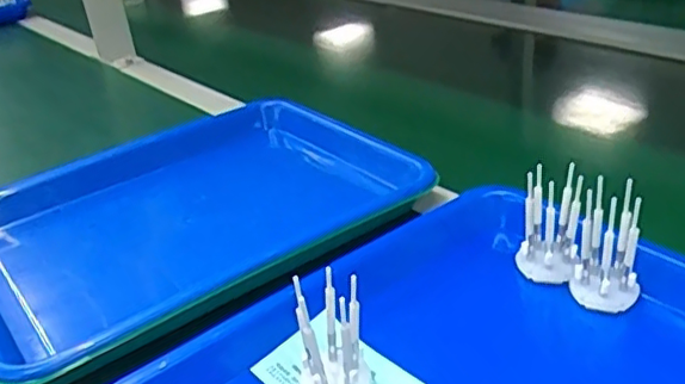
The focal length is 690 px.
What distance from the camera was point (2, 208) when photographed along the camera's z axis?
0.565 meters

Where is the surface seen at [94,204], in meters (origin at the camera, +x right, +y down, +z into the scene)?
(-0.220, 0.011, 0.613)

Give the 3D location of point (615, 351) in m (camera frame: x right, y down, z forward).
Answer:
(0.157, 0.092, 0.397)

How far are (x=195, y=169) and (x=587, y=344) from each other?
396 millimetres

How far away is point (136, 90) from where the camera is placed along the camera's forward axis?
99.1 centimetres

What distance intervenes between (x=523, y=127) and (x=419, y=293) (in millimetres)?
1379

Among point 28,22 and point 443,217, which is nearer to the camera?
point 443,217

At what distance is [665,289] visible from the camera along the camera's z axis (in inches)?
16.32

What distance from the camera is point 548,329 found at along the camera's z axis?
0.423 metres

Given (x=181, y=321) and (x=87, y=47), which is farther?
(x=87, y=47)

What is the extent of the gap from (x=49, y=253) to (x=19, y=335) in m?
0.176

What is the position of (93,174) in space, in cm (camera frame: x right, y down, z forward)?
(-21.7, -1.5, 60.3)

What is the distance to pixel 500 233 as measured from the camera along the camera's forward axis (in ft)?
1.594

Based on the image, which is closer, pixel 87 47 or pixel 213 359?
pixel 213 359

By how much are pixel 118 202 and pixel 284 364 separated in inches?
11.70

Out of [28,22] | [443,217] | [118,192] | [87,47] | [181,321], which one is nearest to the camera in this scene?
[181,321]

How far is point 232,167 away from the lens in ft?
2.221

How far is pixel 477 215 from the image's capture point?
1.595ft

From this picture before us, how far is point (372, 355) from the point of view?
38.6 cm

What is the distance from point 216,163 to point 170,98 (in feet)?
1.412

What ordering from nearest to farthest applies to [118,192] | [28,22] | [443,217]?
[443,217], [118,192], [28,22]

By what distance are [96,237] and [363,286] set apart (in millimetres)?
306

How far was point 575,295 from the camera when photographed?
41.7 cm
